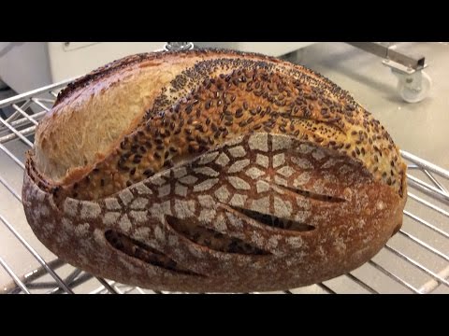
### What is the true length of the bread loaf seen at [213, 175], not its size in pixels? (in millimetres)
270 mm

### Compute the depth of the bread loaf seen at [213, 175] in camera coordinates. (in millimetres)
644 mm

